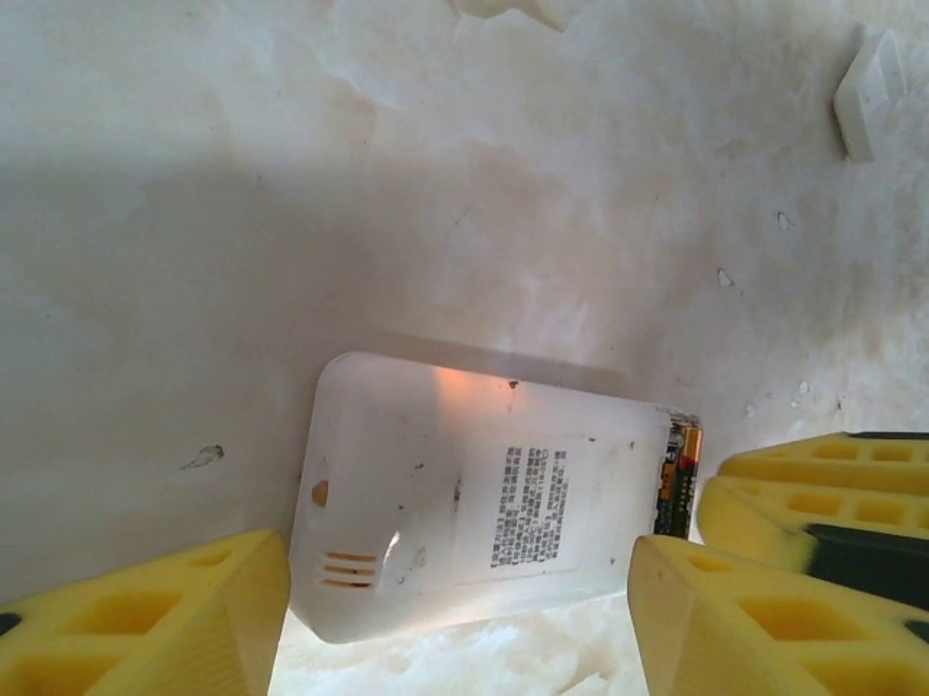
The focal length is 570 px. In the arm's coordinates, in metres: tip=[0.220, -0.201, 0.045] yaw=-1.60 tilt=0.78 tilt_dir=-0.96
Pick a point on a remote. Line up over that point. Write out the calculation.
Remote: at (465, 508)
Going straight down, the gripper lands at: (408, 536)
Gap right in the image ~ 0.014 m
Gap up in the image ~ 0.002 m
Image right, in the arm's axes = (cos(yaw), sin(yaw)) = (cos(-1.60), sin(-1.60)) = (-0.029, -1.000)
Image up, in the arm's axes = (-sin(yaw), cos(yaw)) = (1.000, -0.029)
Move = gap right * image right + gap up * image up = 0.014 * (-0.029, -1.000) + 0.002 * (1.000, -0.029) = (0.002, -0.014) m
Goal = tip + move = (0.220, -0.201) + (0.002, -0.014) = (0.222, -0.215) m
Distance to move = sqrt(0.002**2 + (-0.014)**2) = 0.014 m
Lined up to begin with (within 0.02 m)? 0.014 < 0.02, so yes
